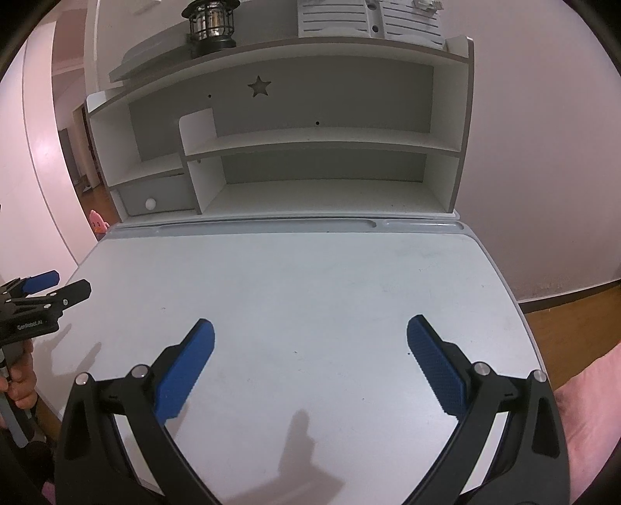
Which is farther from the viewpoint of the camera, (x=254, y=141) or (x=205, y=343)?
(x=254, y=141)

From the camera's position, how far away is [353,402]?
17.5cm

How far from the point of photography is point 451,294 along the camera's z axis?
25.6 cm

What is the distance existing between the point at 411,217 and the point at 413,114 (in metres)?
0.238

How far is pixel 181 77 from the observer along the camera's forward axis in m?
0.329

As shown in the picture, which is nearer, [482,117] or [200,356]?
[200,356]

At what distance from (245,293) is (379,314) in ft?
0.518

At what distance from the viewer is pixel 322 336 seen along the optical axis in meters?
0.231

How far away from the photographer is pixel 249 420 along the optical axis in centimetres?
16.4

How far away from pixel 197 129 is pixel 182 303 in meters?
0.334

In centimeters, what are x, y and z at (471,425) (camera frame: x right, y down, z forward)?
(4.3, 4.6, 4.1)

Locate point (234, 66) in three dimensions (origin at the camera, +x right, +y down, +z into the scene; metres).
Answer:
(-0.160, -0.393, 0.361)

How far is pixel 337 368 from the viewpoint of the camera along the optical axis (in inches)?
7.95

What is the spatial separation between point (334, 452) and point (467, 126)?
0.469 metres

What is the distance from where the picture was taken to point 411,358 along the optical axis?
7.93 inches

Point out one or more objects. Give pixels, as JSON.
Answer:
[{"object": "black lantern", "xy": [210, 26]}]

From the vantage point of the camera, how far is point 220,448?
141 mm

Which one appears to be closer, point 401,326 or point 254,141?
point 401,326
